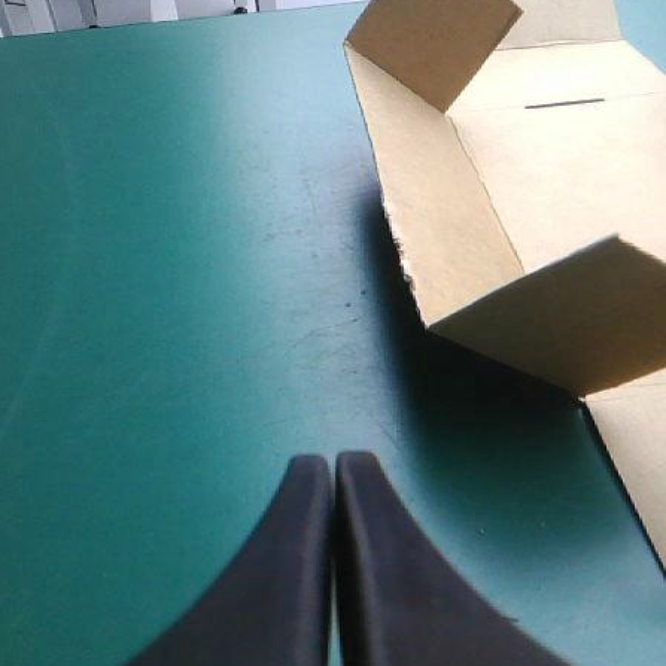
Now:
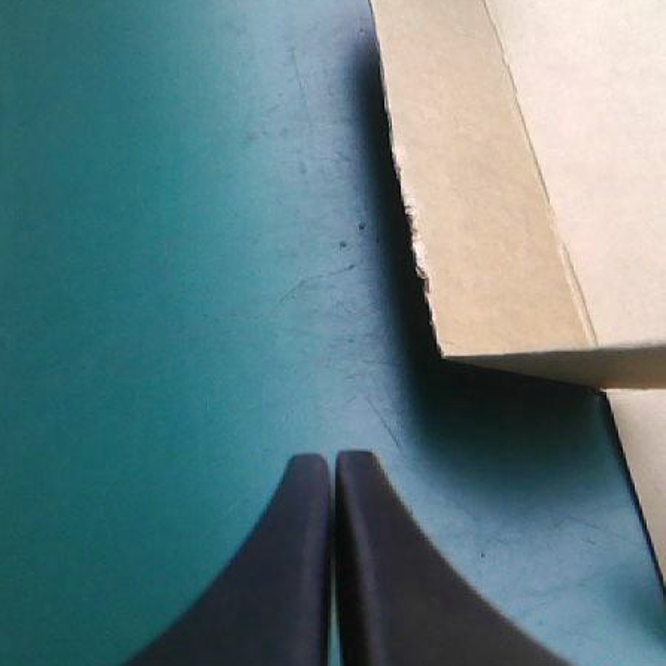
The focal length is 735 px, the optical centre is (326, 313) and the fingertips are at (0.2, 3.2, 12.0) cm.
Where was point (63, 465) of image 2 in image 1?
[94, 472]
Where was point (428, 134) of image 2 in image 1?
[411, 197]
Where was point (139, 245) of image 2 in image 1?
[174, 308]
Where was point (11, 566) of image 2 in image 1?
[37, 554]
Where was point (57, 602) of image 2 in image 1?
[77, 586]
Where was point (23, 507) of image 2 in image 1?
[54, 505]
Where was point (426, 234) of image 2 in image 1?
[413, 256]
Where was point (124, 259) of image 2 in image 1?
[161, 319]
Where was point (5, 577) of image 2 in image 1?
[31, 562]
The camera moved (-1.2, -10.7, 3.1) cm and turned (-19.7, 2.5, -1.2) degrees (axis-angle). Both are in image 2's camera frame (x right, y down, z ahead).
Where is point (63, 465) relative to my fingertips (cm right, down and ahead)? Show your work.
Same point in image 1: (94, 472)
Lens distortion: small
Without the rotation = (94, 472) rotated by (19.7, -2.5, 1.2) degrees = (61, 211)
Shift in y = 211 − 465 = -254 px
Pixels from centre = 211 − 313 = -102 px
Depth = (focal length × move down − pixels from centre × move ahead) ÷ shift = (735 × (-10.7) − (-102) × 3.1) ÷ (-254) = (-7864.5 − (-316.2)) ÷ (-254) = -7548.3 ÷ (-254) = 29.7 cm
Right of the camera = (x − centre x) × depth ÷ focal length = (63 − 326) × 29.7 ÷ 735 = -10.6 cm
Down from the camera = (y − centre y) × depth ÷ focal length = (465 − 313) × 29.7 ÷ 735 = 6.1 cm
Offset = (right, down, depth) − fingertips = (-10.6, 6.1, 29.7) − (0.2, 3.2, 12.0) = (-10.8, 2.9, 17.7) cm
Between the fingers? no
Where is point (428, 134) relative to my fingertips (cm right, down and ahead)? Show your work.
Same point in image 1: (411, 197)
Lens distortion: small
Without the rotation = (411, 197) rotated by (19.7, -2.5, 1.2) degrees = (392, -86)
Shift in y = -86 − 134 = -220 px
Pixels from centre = -86 − 313 = -399 px
Depth = (focal length × move down − pixels from centre × move ahead) ÷ shift = (735 × (-10.7) − (-399) × 3.1) ÷ (-220) = (-7864.5 − (-1236.9)) ÷ (-220) = -6627.6 ÷ (-220) = 30.1 cm
Right of the camera = (x − centre x) × depth ÷ focal length = (428 − 326) × 30.1 ÷ 735 = 4.2 cm
Down from the camera = (y − centre y) × depth ÷ focal length = (134 − 313) × 30.1 ÷ 735 = -7.3 cm
Offset = (right, down, depth) − fingertips = (4.2, -7.3, 30.1) − (0.2, 3.2, 12.0) = (4.0, -10.5, 18.1) cm
Between the fingers? no
